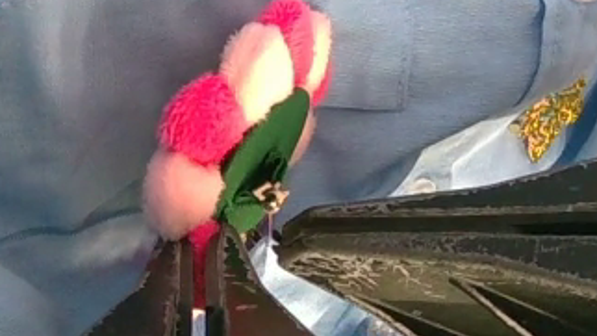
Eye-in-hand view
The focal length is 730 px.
Could you check if the brooch is to the left or right of the small gold emblem in this image?
left
which direction in depth does the brooch travel to get to the small gold emblem: farther from the camera or closer to it?
farther
